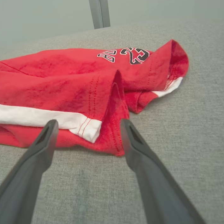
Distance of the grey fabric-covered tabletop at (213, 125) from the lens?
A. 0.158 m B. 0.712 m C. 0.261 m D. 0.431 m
A
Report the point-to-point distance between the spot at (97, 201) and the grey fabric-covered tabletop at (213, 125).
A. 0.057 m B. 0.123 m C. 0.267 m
B
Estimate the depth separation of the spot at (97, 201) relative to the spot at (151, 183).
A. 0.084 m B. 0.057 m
B
